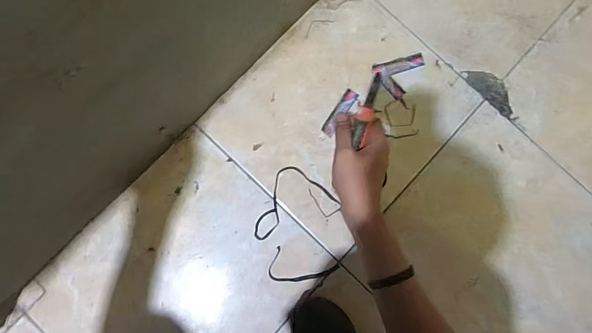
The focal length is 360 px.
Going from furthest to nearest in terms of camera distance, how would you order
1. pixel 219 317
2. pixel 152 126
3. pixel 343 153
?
pixel 219 317
pixel 152 126
pixel 343 153

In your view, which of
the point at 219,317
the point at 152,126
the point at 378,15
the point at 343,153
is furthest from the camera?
the point at 378,15

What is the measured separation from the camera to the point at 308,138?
24.89 inches

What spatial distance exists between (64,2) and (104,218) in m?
0.43

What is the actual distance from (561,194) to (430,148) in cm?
25.0

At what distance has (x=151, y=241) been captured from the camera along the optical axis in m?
0.60

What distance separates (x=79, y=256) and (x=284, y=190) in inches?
13.79

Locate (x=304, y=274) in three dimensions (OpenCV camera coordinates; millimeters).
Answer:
(14, 179, 605)

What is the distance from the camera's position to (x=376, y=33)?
2.213 ft

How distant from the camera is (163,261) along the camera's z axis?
1.961 feet

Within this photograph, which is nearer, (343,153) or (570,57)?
(343,153)

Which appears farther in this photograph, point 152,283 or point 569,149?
point 569,149

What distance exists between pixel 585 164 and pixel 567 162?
3.1 centimetres

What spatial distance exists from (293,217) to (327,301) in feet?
0.48

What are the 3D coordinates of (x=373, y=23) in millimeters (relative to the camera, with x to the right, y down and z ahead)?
(144, -267, 677)

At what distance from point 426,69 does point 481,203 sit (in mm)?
258

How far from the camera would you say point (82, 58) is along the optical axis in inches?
12.04

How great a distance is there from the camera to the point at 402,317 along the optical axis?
1.394ft

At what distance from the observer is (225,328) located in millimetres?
591

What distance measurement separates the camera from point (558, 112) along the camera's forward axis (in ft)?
2.21

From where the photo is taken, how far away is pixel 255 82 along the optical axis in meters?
0.65

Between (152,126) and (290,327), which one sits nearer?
(152,126)

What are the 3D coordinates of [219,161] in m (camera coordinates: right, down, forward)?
(-0.132, -0.009, 0.625)
